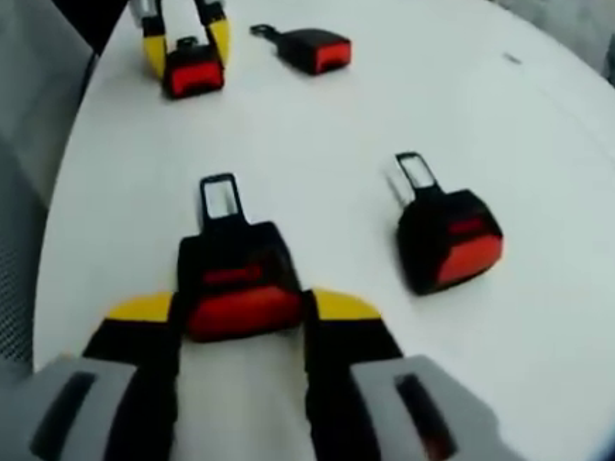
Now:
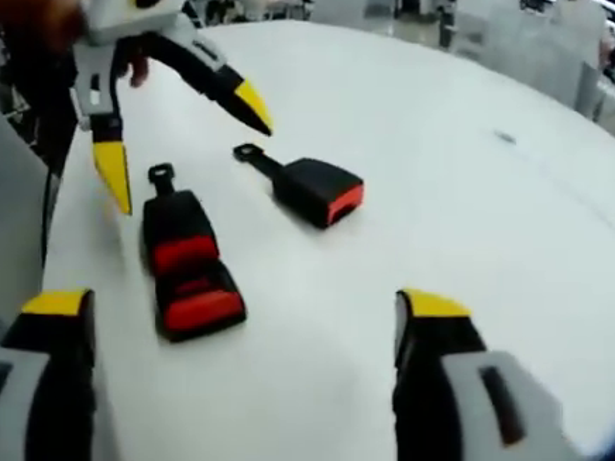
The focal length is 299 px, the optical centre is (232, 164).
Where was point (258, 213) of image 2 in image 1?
[263, 65]
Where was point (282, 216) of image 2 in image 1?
[282, 67]
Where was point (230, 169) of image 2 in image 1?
[246, 39]
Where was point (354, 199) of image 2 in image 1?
[342, 55]
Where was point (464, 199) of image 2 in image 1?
[454, 83]
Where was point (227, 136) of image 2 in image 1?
[246, 19]
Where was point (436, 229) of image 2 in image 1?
[420, 93]
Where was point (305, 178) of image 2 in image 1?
[301, 36]
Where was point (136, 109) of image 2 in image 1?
[170, 9]
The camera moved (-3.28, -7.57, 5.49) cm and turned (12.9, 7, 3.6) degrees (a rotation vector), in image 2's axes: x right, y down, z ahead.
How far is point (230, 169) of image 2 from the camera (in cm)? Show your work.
Same point in image 1: (246, 39)
Lens distortion: too large to triangulate
Depth by eye: about 31.5 cm
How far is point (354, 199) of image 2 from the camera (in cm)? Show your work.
Same point in image 1: (342, 55)
Lens distortion: too large to triangulate
Depth by eye: about 23.2 cm
